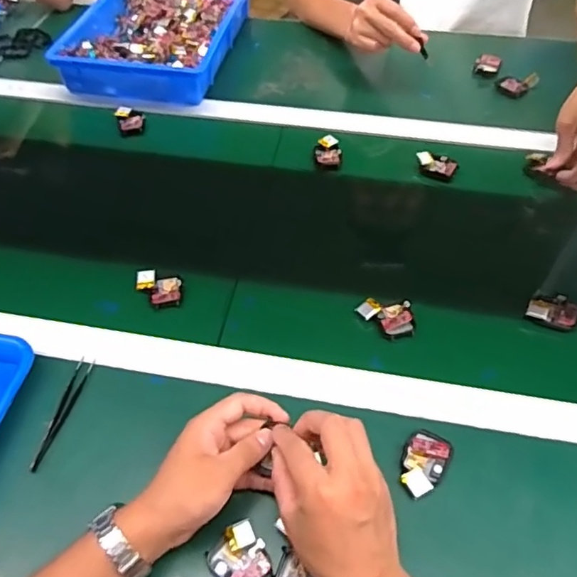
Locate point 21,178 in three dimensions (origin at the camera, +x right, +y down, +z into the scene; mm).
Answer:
(-636, -261, 1306)

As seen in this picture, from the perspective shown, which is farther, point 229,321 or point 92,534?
point 229,321

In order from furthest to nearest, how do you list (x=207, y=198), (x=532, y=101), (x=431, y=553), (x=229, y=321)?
(x=207, y=198), (x=532, y=101), (x=229, y=321), (x=431, y=553)

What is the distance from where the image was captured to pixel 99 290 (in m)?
0.608

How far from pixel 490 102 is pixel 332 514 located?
2.370 ft

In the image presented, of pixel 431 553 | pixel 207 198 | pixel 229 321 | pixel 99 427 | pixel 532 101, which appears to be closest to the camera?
pixel 431 553

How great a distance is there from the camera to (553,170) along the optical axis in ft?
2.350

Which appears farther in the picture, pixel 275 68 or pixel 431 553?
pixel 275 68

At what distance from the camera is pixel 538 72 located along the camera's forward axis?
0.850m

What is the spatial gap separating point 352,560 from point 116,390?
0.274 metres

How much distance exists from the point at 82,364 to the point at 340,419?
0.894 feet

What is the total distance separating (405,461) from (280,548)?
130mm

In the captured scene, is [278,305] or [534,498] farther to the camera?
[278,305]

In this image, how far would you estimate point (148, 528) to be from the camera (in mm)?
394

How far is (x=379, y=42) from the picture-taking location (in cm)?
79.8

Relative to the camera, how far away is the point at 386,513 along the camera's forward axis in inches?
15.30

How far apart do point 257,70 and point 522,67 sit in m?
0.411

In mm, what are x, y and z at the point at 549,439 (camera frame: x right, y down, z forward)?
(235, 137, 506)

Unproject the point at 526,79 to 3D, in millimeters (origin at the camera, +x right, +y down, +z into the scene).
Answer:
(356, -314, 844)

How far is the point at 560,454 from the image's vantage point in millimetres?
505

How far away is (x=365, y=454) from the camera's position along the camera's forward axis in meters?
0.395

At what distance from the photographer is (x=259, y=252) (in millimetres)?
1321

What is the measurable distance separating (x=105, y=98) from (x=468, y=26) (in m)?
0.633
